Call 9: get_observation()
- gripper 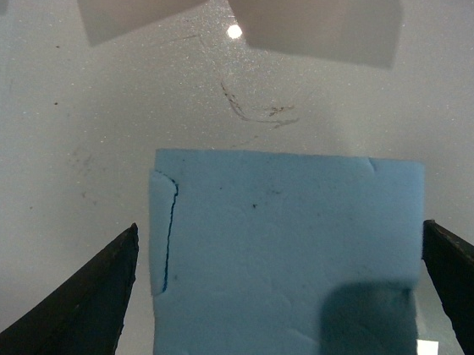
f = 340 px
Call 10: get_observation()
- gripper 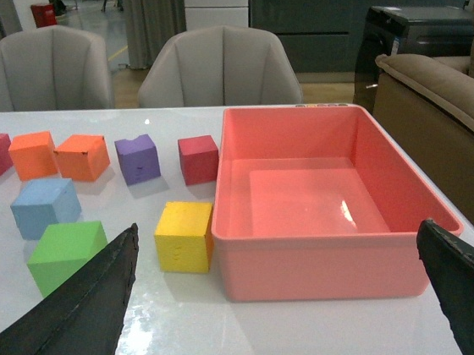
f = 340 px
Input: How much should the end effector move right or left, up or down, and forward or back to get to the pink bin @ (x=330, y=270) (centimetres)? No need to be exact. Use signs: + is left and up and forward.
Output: [-9, -20, 16]
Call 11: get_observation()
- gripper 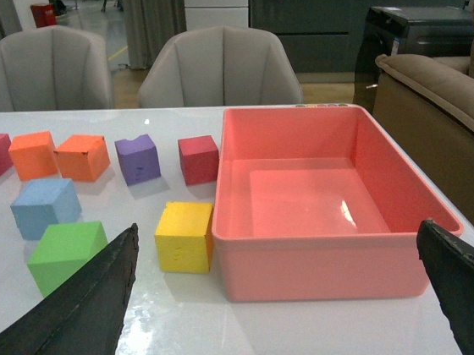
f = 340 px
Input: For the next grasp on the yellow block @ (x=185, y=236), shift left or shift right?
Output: left
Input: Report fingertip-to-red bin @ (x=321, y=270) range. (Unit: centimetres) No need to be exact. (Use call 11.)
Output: 27
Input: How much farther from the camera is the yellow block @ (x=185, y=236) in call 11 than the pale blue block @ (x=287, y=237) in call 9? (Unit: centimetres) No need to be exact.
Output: 31
